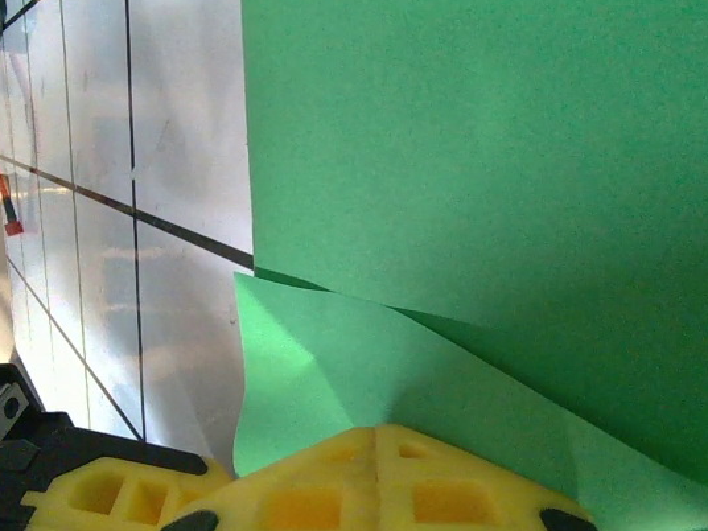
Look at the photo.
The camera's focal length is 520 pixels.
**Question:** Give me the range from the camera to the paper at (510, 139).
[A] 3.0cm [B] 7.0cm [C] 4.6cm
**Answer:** [B] 7.0cm

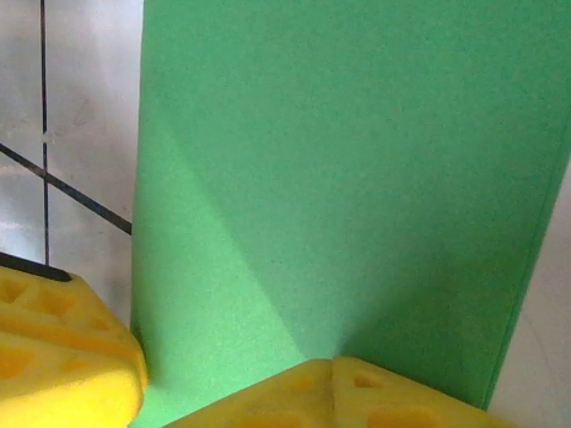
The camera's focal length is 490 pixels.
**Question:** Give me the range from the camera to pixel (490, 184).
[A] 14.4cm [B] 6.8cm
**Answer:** [B] 6.8cm

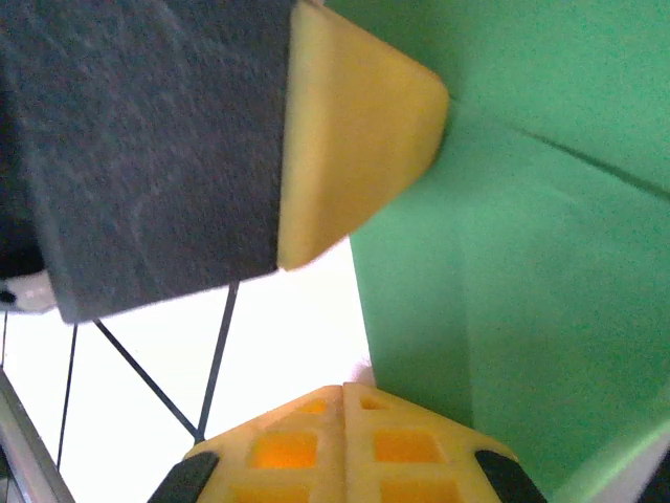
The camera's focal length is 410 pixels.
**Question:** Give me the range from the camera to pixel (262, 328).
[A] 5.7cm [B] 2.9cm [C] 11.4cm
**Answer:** [C] 11.4cm

